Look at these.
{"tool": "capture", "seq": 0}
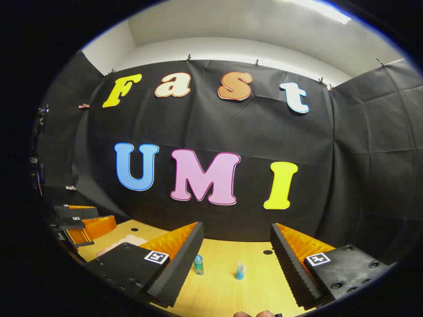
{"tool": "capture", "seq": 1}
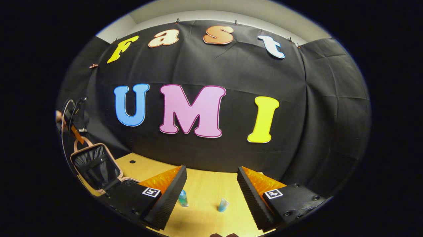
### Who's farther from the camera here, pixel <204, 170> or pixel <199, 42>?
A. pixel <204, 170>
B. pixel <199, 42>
A. pixel <204, 170>

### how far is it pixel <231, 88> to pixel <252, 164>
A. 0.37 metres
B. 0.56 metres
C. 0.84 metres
B. 0.56 metres

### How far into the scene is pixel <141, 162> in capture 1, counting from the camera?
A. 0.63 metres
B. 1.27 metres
A. 0.63 metres

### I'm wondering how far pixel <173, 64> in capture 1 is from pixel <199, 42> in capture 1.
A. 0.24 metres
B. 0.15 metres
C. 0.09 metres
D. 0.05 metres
A. 0.24 metres

